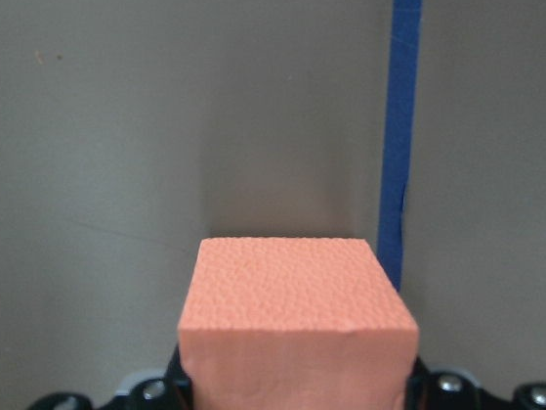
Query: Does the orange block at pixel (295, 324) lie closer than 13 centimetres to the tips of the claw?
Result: Yes.
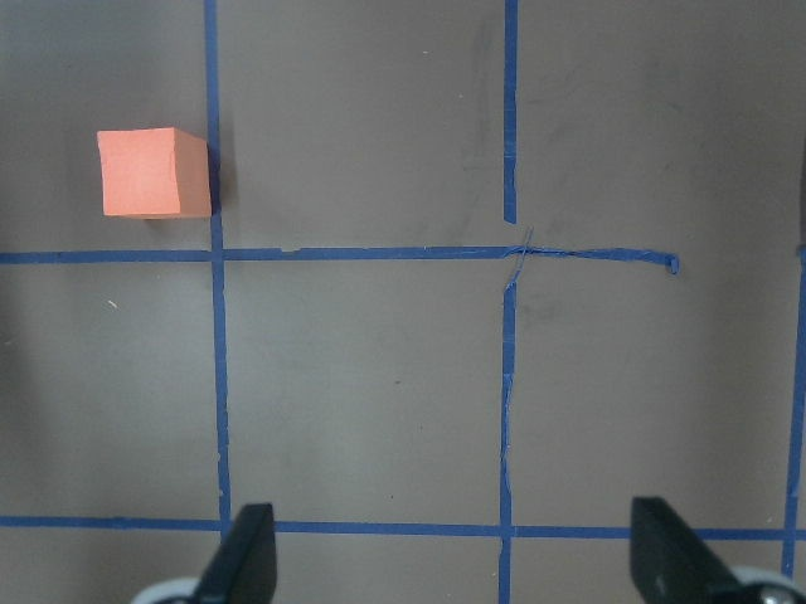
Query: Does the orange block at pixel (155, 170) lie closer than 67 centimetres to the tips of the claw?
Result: Yes.
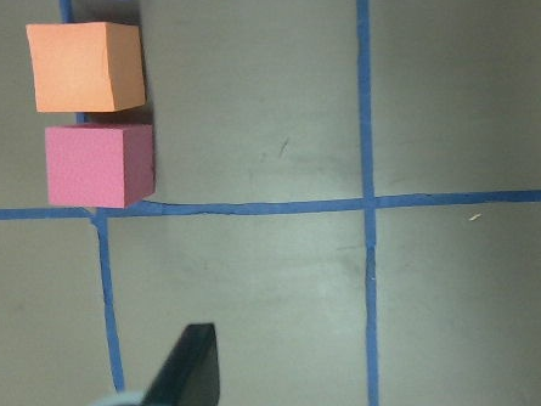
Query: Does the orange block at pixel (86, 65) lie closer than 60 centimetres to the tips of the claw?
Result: Yes.
